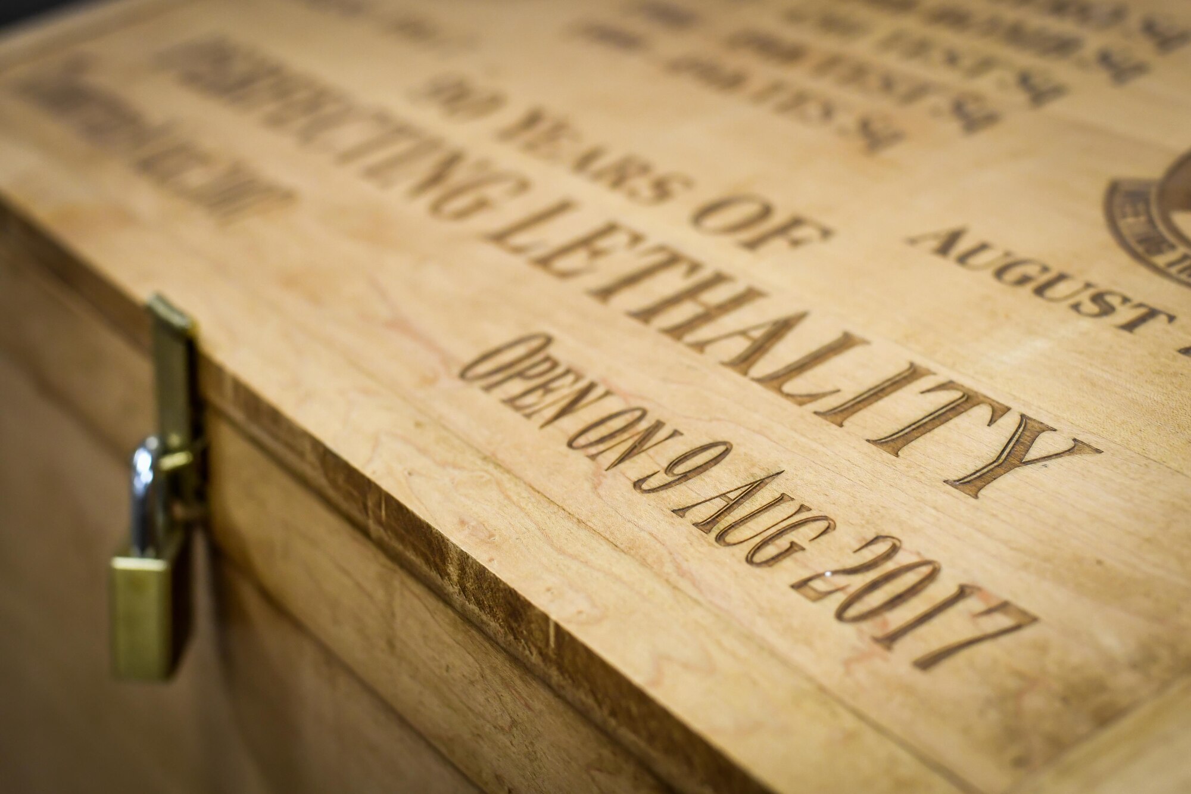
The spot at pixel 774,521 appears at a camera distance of 39.5 centimetres.
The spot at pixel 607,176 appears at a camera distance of 52.8 centimetres.
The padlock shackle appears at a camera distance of 47.6 centimetres.
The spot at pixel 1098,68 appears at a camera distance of 56.2 centimetres.
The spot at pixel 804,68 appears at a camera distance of 58.7 centimetres.
